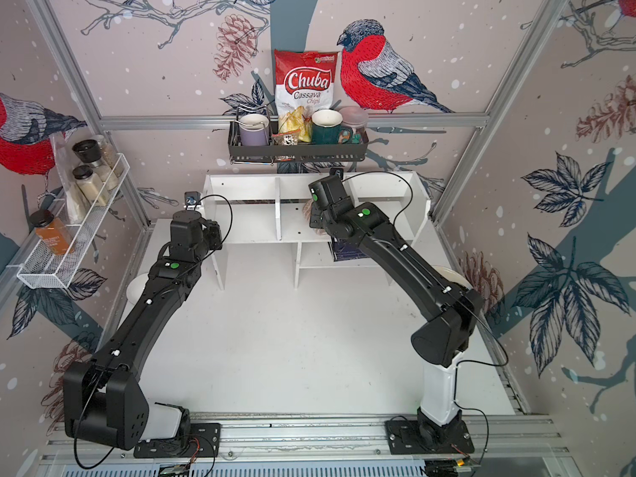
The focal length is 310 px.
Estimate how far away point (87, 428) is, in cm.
42.3
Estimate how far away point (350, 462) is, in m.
0.72
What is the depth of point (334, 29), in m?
0.80
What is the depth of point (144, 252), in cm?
114.9
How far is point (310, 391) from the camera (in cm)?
82.6
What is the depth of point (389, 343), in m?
0.91
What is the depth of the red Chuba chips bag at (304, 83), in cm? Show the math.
Actual size ≈ 16.8 cm
Endpoints: (274, 83), (334, 83)
Apparent size = 334 - 274 = 60 px
Depth = focal length × actual size / apparent size = 310 × 16.8 / 60 = 86.8 cm
